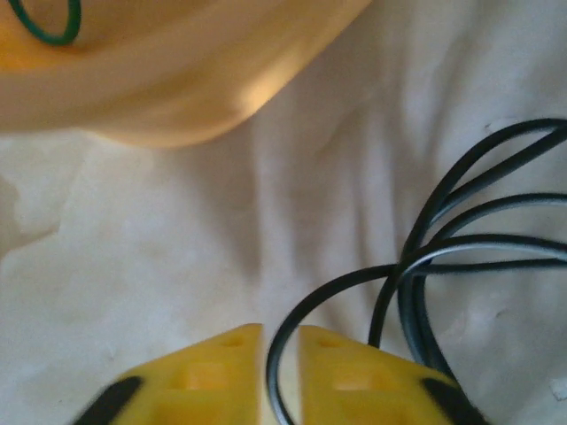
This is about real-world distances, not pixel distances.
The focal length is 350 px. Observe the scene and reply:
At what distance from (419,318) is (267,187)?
0.057 meters

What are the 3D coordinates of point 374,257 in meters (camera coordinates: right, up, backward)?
(0.028, -0.012, -0.101)

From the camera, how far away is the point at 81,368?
0.100m

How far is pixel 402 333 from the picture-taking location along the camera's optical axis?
0.101m

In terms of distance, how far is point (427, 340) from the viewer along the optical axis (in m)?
0.097

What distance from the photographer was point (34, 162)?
0.332 ft

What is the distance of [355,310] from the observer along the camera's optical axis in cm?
10.1

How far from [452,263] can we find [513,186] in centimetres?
2.9

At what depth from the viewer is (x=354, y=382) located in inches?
2.94

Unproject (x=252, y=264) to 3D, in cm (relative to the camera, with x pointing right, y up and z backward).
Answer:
(-0.7, -1.4, -10.1)

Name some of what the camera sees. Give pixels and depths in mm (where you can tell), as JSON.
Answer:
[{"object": "table", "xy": [134, 266], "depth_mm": 101}, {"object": "black cable", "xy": [416, 266]}, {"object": "green cable", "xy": [53, 40]}]

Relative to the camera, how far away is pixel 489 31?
0.338 ft

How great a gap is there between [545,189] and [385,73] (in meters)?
0.058

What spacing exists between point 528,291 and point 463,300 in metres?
0.019

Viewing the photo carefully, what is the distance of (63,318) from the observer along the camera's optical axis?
0.100 meters
